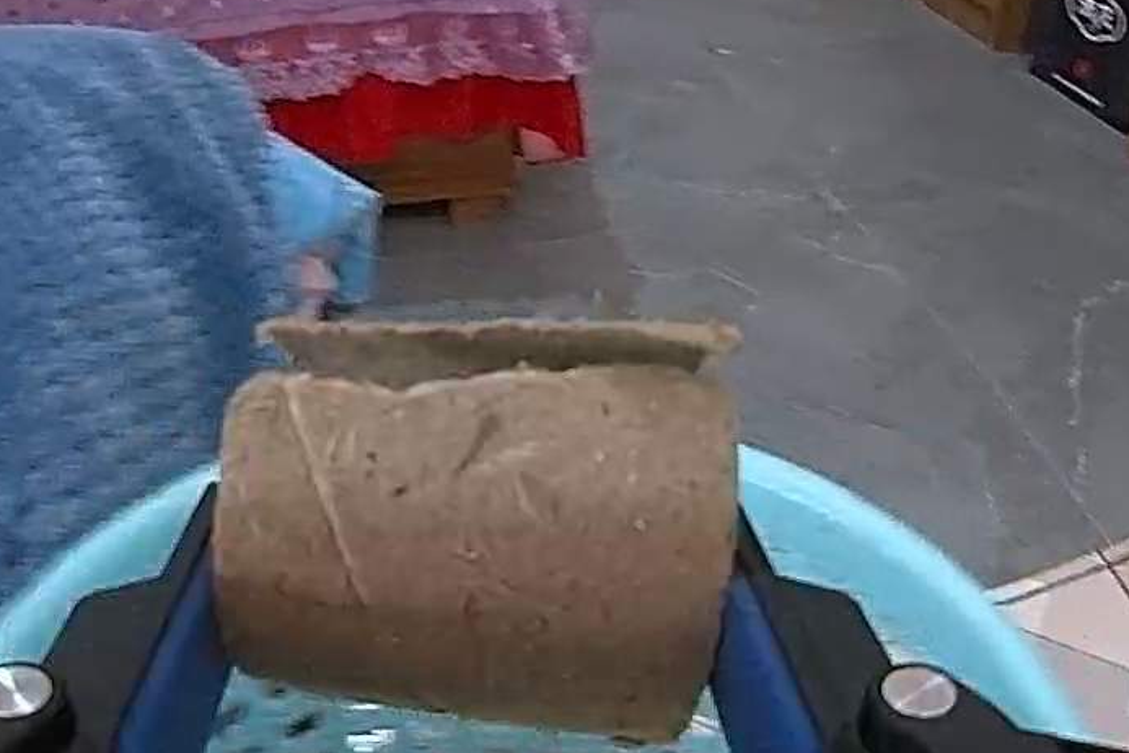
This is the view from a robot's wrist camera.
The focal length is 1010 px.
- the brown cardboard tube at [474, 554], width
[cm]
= 5
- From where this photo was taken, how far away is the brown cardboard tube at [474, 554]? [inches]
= 4
